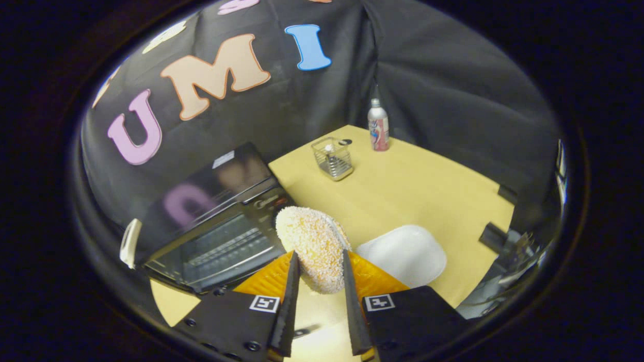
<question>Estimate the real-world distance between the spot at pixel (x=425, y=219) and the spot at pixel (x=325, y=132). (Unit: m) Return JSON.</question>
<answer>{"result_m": 0.620}</answer>
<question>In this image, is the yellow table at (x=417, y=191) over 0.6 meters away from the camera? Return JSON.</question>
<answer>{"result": false}</answer>
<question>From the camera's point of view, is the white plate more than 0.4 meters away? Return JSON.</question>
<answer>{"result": false}</answer>
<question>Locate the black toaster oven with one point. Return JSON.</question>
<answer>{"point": [215, 221]}</answer>
